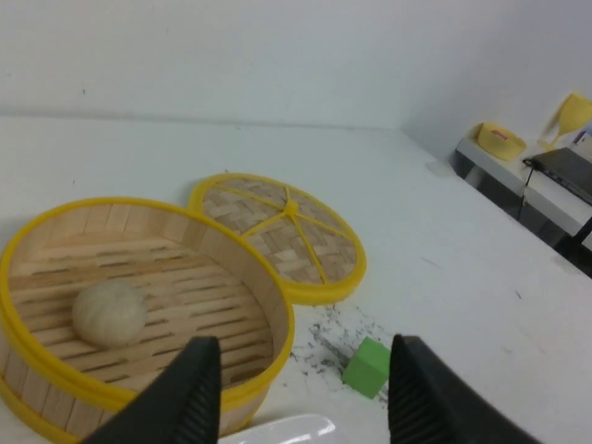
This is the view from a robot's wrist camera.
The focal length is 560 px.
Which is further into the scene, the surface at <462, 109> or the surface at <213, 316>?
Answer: The surface at <462, 109>
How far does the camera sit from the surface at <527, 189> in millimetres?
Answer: About 1217 mm
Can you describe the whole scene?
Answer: A round, yellow-rimmed basket with a pale, rounded object inside sits on a white surface, with a matching round lid behind it. A small green block lies to the right, and two dark gripper fingers reach in from the bottom edge. Yellow objects sit on a raised white and dark structure at the far right.
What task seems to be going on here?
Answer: Possibly picking up or moving tabletop objects
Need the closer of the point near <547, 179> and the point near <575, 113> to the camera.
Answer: The point near <547, 179>
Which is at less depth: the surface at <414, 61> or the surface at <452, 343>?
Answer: The surface at <452, 343>
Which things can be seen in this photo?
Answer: There is a yellow-rimmed basket, a pale rounded object, a round lid, a green block, dark gripper fingers, a white object at the bottom edge, and some yellow items on a structure at the right.
